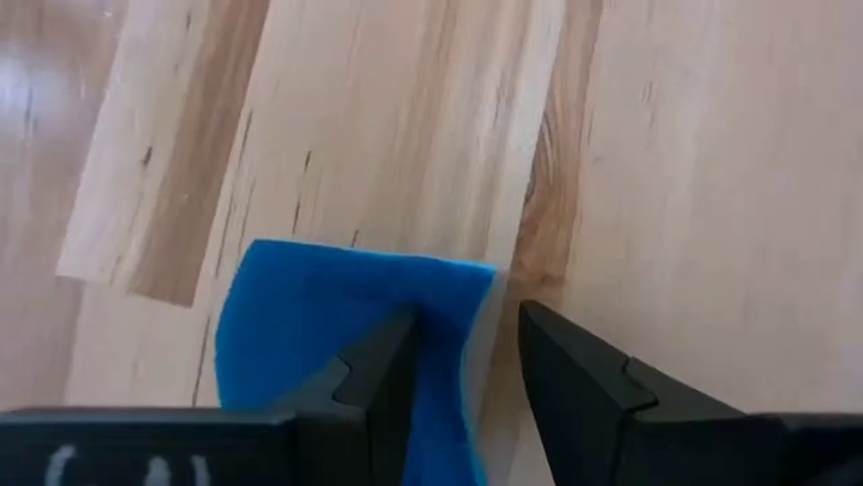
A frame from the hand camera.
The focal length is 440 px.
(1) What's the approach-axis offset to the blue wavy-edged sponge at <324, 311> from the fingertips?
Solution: Approximately 0.8 centimeters.
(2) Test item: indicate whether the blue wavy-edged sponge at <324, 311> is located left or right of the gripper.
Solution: left
